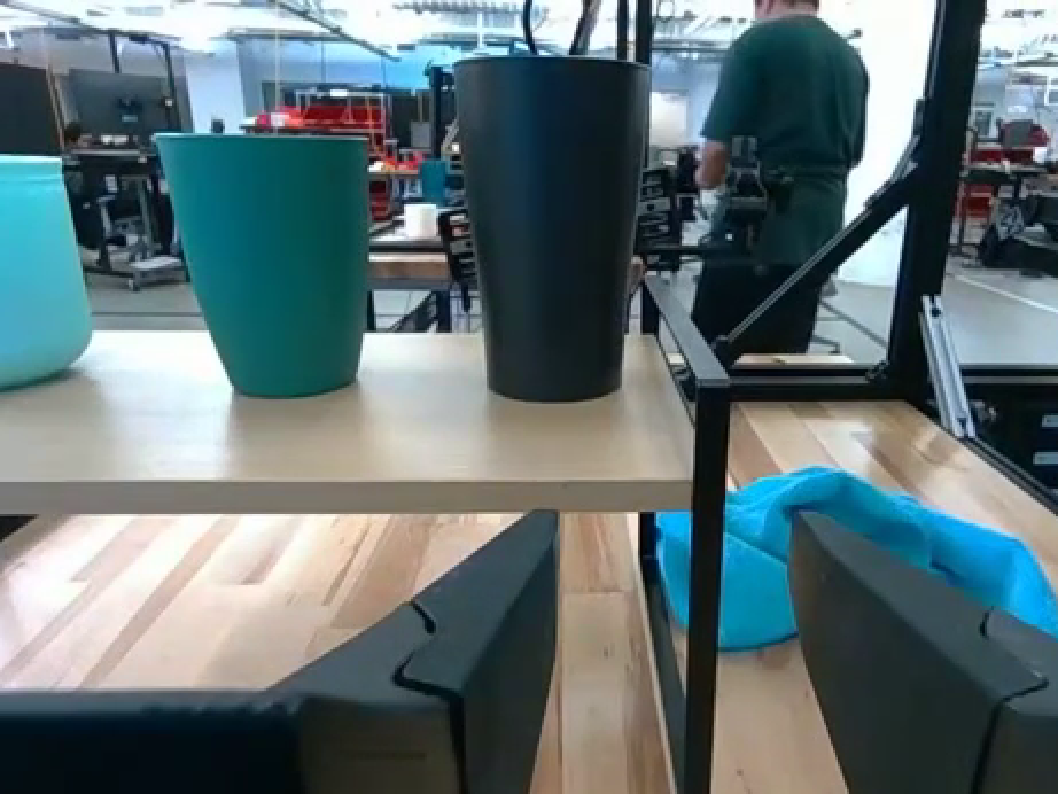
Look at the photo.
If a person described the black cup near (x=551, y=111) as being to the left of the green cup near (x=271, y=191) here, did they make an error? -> Yes
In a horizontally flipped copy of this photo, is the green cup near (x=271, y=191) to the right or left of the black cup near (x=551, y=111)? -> Right
